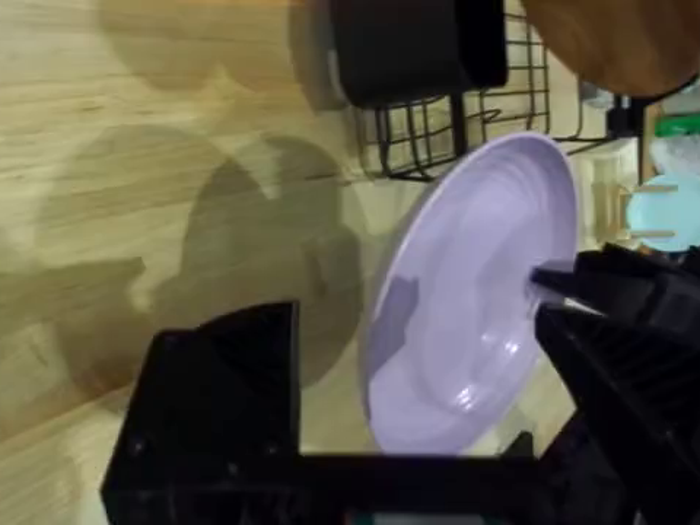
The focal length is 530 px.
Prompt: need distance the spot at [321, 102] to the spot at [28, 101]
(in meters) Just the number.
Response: 0.21

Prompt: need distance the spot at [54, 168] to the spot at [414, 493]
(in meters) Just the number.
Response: 0.23

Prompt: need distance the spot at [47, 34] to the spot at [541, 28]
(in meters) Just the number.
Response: 0.24

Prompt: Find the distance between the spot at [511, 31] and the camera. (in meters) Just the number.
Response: 0.64

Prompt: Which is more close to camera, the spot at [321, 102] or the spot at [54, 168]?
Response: spot at [54, 168]

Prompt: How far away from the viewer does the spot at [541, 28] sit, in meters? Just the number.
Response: 0.28

